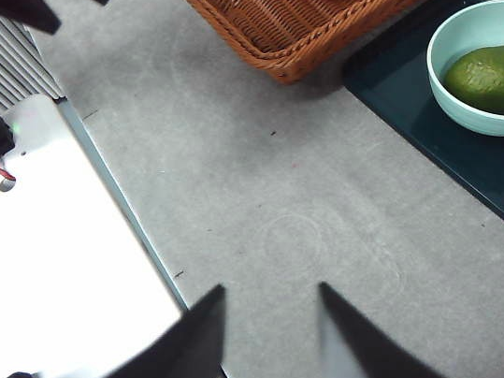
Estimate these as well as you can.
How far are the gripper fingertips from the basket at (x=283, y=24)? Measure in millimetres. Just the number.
397
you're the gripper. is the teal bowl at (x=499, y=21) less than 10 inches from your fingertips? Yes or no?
no
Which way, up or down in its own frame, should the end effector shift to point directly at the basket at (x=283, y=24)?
up
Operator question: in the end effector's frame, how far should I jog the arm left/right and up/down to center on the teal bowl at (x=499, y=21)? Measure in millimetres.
right 193, up 80
